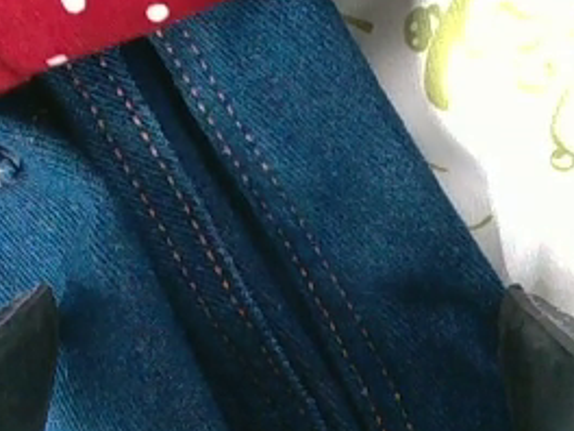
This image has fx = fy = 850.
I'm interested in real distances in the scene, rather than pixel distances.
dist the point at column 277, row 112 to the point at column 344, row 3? Around 0.029 m
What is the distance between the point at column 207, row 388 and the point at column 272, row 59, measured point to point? Around 0.057 m
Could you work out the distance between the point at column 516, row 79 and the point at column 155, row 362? Around 0.077 m
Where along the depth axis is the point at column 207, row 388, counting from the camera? Around 0.147 m
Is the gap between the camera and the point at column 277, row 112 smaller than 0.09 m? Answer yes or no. No
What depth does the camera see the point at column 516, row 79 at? Around 0.143 m
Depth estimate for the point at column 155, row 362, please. Around 0.143 m
